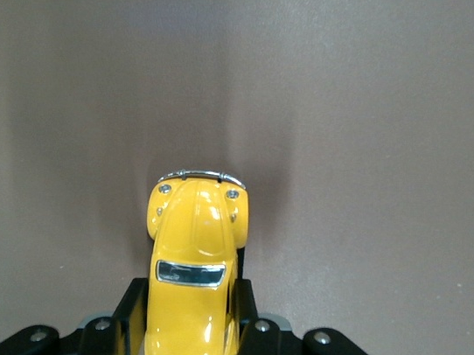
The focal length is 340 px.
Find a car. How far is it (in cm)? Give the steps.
Pixel: (195, 275)
Opposite edges: (149, 276), (236, 278)
Apparent span = √((236 − 149)² + (278 − 276)²) = 87 px
Actual span ≈ 3.8 cm
Distance from the camera = focal length × actual span / apparent span = 340 × 3.8 / 87 = 14.9 cm
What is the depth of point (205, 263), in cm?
14.3
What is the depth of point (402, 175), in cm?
16.5
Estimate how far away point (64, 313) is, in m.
0.181
